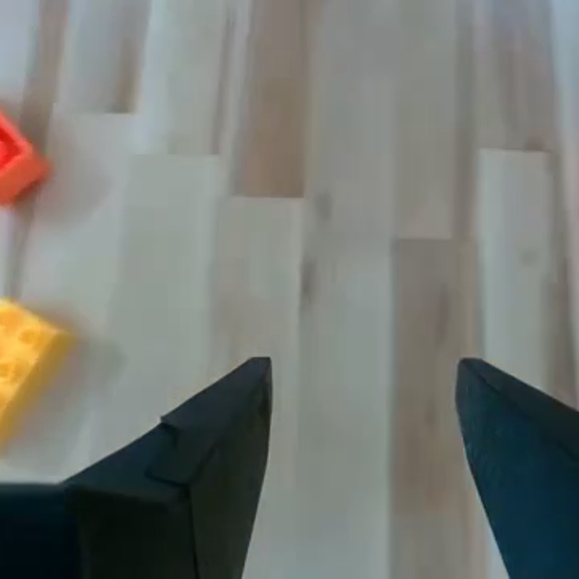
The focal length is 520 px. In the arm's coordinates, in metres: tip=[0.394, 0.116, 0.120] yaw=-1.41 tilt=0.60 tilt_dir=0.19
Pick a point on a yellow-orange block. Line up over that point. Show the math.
Yellow-orange block: pixel (2, 367)
Spot straight below the gripper: (356, 409)
Gap right in the image ≈ -0.153 m
Gap up in the image ≈ 0.018 m
Image right, in the arm's axes = (cos(yaw), sin(yaw)) = (cos(-1.41), sin(-1.41)) = (0.160, -0.987)
Image up, in the arm's axes = (-sin(yaw), cos(yaw)) = (0.987, 0.160)
Move = gap right × image right + gap up × image up = -0.153 × (0.160, -0.987) + 0.018 × (0.987, 0.160) = (-0.007, 0.154) m
Goal = tip + move = (0.394, 0.116) + (-0.007, 0.154) = (0.387, 0.270) m
Length of the move = √((-0.007)² + 0.154²) = 0.154 m
Lined up to begin with (within 0.02 m)? 0.154 ≥ 0.02, so no
